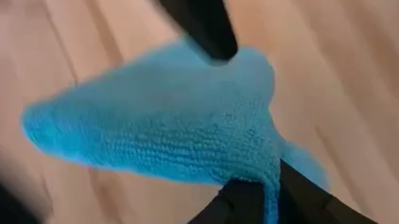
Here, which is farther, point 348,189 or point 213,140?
point 348,189

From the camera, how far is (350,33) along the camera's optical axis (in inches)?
11.63

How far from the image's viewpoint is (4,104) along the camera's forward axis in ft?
0.915

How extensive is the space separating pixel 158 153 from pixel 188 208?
0.167 metres

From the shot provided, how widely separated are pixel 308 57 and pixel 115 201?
0.219 m

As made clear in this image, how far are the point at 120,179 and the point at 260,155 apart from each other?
19.4 centimetres

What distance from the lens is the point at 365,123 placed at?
274 mm

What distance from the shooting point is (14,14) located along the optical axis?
0.299m

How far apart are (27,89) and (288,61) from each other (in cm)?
23.4

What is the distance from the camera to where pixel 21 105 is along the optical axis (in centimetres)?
27.9

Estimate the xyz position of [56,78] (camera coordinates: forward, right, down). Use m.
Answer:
(0.285, -0.124, -0.030)

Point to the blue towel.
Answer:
(263, 171)

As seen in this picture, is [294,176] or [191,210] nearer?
[294,176]

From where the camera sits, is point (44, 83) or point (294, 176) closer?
point (294, 176)

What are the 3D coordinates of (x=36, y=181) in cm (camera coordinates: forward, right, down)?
(26.4, -13.1, 5.6)

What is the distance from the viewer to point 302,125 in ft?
0.897

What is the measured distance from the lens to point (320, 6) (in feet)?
0.993

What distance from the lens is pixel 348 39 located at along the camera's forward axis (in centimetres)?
29.4
